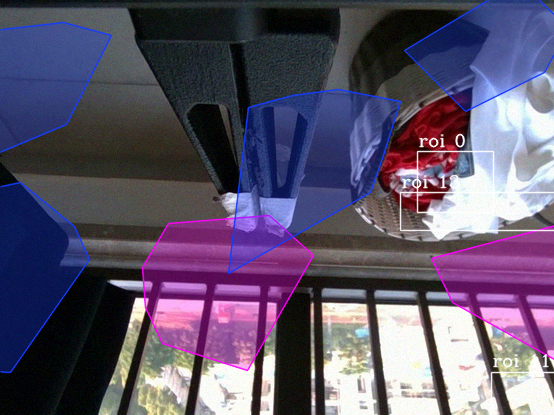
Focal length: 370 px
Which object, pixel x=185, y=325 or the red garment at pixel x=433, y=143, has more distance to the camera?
pixel x=185, y=325

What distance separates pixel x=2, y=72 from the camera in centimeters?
83.0 centimetres

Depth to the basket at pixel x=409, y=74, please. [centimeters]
55.9 centimetres

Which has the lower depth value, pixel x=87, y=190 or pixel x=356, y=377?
pixel x=356, y=377

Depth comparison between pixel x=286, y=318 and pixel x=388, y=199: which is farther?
pixel x=286, y=318

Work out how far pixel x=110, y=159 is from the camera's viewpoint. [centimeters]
100.6 centimetres

